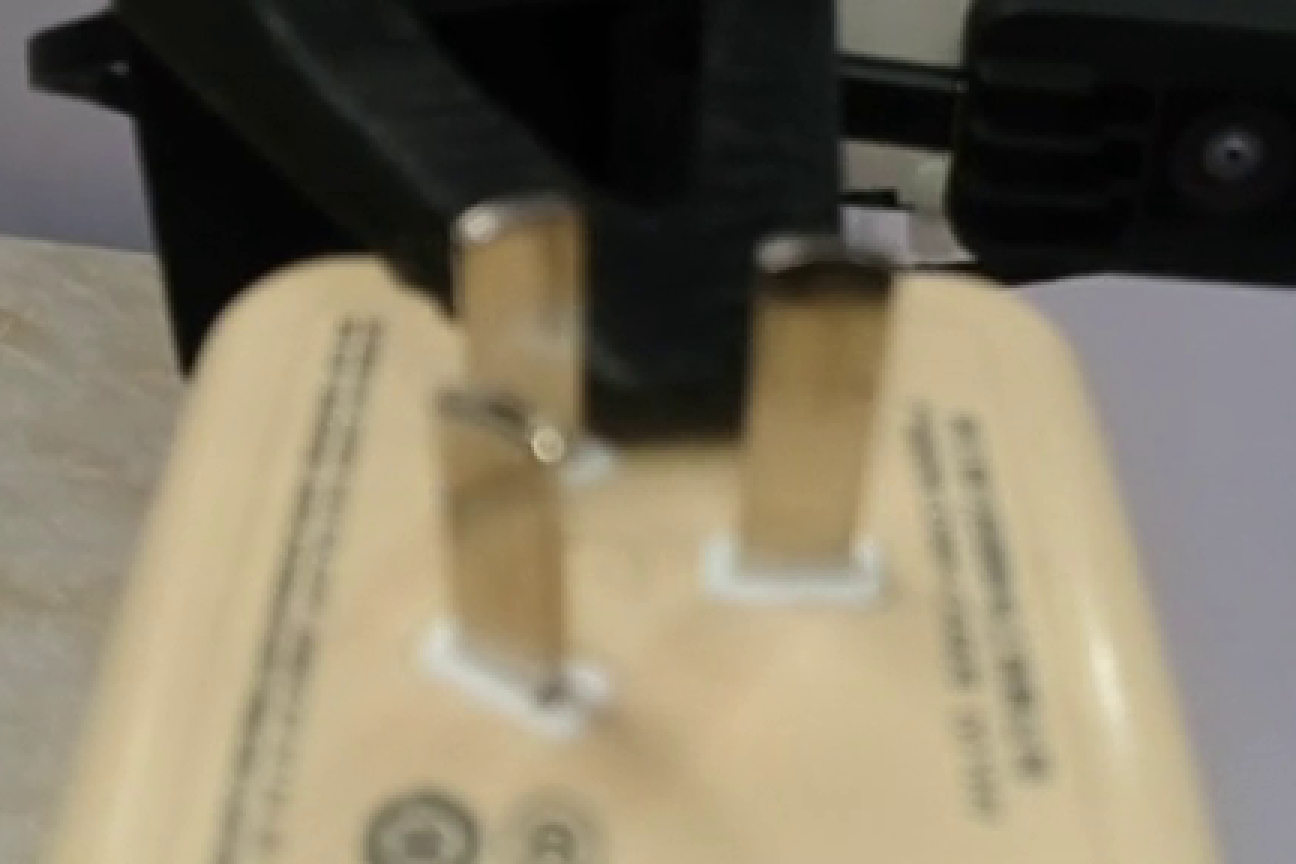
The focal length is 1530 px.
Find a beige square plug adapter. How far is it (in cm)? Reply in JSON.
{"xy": [478, 694], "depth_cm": 7.0}
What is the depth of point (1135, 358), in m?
0.706
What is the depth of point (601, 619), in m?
0.073
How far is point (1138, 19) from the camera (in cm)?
15.8
